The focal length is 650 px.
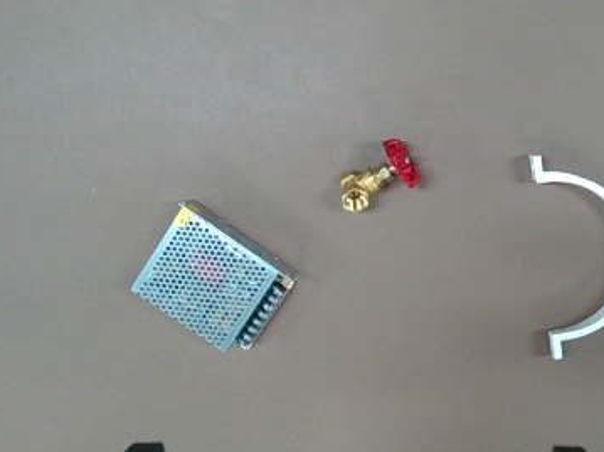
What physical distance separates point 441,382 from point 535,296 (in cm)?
12.9

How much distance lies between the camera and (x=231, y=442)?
0.700m

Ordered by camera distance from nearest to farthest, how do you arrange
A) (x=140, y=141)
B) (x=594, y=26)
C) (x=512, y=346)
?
(x=594, y=26) → (x=512, y=346) → (x=140, y=141)

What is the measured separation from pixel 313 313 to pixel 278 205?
0.373ft

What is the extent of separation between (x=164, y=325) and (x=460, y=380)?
12.13 inches

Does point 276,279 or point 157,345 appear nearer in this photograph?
point 276,279

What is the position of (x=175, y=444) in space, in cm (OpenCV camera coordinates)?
(-13.1, 23.1, 71.1)

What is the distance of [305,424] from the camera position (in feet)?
2.236

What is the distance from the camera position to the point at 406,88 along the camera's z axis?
2.020 ft

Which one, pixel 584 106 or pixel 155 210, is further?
pixel 155 210

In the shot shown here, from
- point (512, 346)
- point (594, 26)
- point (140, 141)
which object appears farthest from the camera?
point (140, 141)

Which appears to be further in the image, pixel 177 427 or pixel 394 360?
pixel 177 427

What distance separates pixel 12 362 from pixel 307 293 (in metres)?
0.323

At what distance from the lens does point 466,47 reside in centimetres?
60.0

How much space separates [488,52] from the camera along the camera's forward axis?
1.958 feet

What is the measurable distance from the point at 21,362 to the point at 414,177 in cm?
45.9

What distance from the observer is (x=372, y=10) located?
2.008 feet

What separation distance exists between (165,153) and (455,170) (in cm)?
28.4

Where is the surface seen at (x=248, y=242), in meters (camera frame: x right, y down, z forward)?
(-0.050, 0.016, 0.648)

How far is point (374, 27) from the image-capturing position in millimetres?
614

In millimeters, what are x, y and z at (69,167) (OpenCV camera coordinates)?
(-227, -59, 689)

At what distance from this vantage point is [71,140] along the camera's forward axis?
2.245 ft

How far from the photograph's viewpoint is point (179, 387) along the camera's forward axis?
70.1 cm
